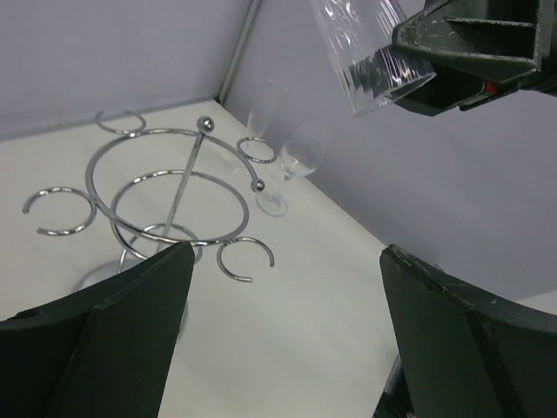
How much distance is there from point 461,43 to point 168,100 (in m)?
0.746

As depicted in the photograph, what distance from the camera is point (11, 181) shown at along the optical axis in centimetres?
50.0

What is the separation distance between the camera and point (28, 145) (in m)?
0.558

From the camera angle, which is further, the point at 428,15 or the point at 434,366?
the point at 428,15

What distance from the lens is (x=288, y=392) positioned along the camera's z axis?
465 millimetres

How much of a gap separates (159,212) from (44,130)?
0.846 feet

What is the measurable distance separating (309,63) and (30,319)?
0.823 metres

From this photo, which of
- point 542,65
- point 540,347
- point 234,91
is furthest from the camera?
point 234,91

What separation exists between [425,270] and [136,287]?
88 millimetres

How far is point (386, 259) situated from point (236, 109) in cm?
89.2

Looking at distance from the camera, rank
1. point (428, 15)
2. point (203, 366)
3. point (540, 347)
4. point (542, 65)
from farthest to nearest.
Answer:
point (203, 366) > point (542, 65) > point (428, 15) > point (540, 347)

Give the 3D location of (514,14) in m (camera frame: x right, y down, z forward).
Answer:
(0.138, -0.116, 0.201)

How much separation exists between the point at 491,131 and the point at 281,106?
0.481m

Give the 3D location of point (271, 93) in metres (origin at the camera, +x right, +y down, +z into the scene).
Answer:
(-0.023, -0.220, 0.646)

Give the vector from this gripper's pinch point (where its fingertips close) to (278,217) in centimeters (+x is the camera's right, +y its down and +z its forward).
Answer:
(-0.9, -0.3, 55.6)

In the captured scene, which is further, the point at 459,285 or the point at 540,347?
the point at 459,285

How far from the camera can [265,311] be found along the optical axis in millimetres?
538

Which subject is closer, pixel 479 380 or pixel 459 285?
pixel 479 380

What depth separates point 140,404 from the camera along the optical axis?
0.099 m

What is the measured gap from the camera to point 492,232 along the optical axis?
721 millimetres

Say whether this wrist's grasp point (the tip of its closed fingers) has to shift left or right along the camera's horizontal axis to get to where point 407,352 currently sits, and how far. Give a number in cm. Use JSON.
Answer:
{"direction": "right", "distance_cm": 4.2}

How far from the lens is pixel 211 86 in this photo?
90.9cm

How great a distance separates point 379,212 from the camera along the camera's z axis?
0.845m

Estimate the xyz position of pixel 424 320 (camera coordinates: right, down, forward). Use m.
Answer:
(0.042, 0.033, 0.102)

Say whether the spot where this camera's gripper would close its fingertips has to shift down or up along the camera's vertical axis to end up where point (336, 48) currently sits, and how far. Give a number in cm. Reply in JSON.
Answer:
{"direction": "up", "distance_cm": 12.0}

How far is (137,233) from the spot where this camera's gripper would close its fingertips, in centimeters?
15.5

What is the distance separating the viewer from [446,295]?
3.51 inches
